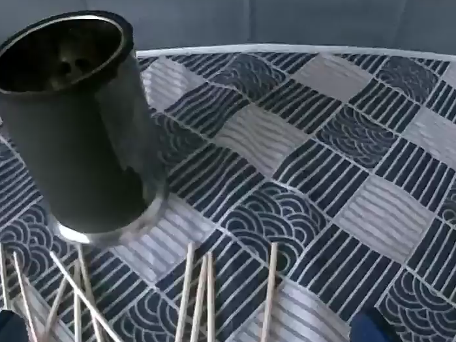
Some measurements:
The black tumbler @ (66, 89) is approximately 0.102 m in width.
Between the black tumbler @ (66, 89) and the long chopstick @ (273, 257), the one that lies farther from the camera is the long chopstick.
